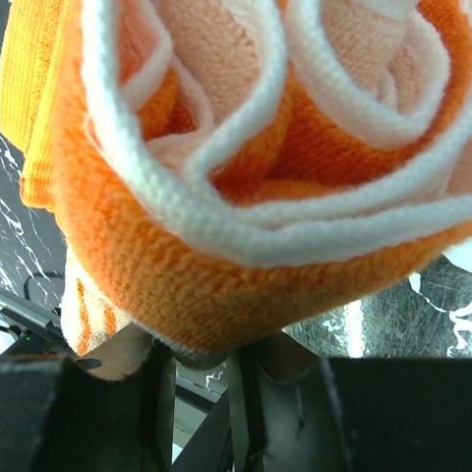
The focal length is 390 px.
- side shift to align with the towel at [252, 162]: Right: 10 millimetres.
